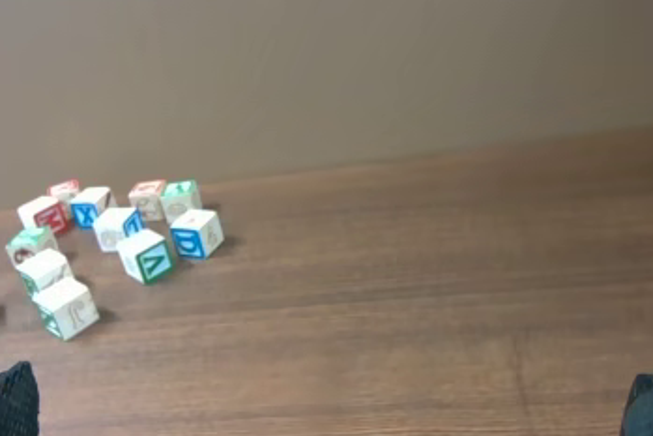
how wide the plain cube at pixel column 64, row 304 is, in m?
Roughly 0.038m.
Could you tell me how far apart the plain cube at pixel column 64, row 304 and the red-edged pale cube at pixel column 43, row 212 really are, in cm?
Roughly 18.7cm.
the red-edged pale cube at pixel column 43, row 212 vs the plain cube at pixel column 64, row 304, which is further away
The red-edged pale cube.
